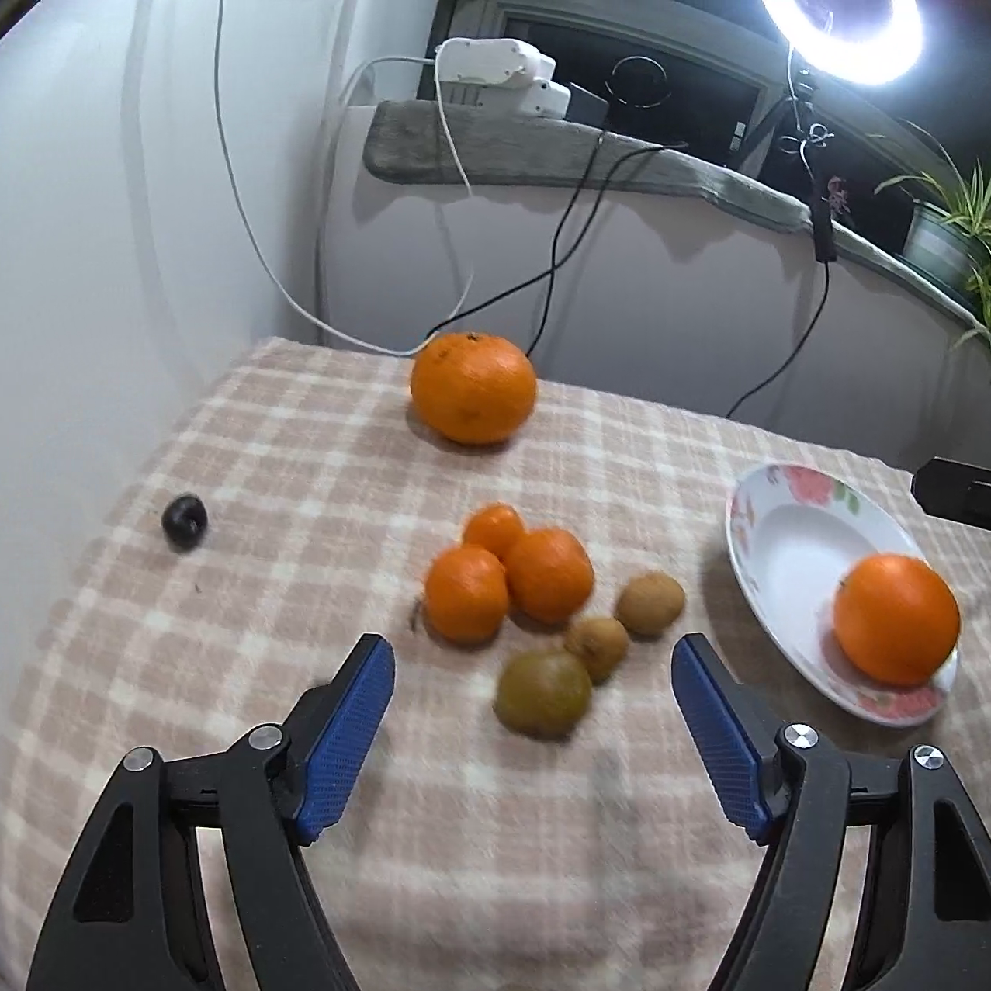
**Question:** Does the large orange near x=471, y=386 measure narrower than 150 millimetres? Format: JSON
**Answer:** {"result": true}

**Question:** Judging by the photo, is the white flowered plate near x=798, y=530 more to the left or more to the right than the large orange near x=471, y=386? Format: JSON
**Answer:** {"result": "right"}

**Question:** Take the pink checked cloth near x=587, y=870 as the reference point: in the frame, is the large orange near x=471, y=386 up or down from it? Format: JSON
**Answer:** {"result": "up"}

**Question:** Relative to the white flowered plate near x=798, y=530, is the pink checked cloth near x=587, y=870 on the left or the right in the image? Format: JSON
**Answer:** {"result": "left"}

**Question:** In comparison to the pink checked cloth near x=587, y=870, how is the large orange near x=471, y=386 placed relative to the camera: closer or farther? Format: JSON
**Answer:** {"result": "farther"}

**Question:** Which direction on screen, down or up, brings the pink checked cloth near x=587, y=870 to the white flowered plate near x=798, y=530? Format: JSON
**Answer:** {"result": "up"}

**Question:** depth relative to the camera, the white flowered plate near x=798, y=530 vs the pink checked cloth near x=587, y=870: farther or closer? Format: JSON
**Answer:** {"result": "farther"}

